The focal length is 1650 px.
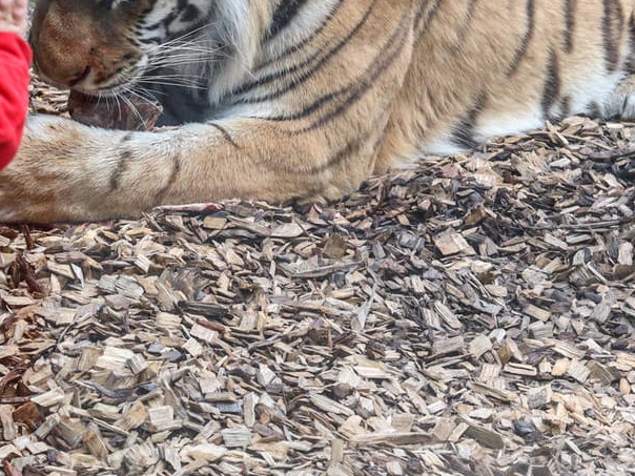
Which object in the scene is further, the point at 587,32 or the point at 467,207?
the point at 587,32

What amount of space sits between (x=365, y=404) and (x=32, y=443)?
0.72 meters

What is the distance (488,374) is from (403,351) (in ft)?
0.66

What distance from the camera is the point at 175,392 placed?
3429 millimetres

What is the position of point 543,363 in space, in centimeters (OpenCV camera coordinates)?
(52, 29, 383)

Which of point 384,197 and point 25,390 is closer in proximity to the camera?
point 25,390

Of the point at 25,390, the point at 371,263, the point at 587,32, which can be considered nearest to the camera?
the point at 25,390

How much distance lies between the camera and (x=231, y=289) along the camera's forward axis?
3.87m

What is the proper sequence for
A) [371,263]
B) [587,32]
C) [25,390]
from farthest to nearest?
[587,32] > [371,263] > [25,390]

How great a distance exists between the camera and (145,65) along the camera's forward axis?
4386 millimetres

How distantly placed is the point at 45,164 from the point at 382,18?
1.11 metres

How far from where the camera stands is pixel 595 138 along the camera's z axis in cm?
493

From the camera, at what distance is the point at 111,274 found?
12.5 feet

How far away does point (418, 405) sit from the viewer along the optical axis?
3580mm

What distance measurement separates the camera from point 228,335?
3686mm

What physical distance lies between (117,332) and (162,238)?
45 cm

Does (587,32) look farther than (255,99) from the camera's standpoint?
Yes

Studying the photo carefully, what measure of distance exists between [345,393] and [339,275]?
528mm

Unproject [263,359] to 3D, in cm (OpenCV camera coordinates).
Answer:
(-12, 27, 362)

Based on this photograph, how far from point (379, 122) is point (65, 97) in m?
0.95

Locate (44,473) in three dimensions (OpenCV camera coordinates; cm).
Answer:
(-52, 45, 319)

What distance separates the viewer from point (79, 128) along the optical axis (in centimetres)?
422

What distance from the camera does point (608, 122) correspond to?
5156 millimetres
